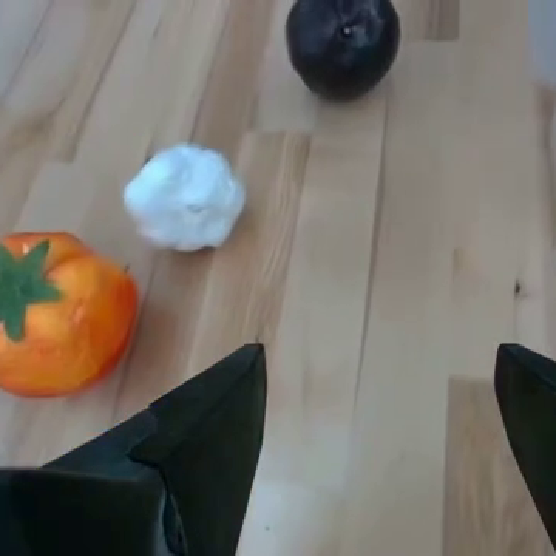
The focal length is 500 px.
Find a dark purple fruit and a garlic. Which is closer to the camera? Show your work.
Dark purple fruit: at (342, 31), depth ~ 27.7 cm
Garlic: at (184, 193), depth ~ 24.9 cm
Compare the depths: 24.9 < 27.7
Answer: garlic
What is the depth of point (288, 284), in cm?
27.1
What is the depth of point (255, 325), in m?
0.263
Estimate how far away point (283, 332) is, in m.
0.260
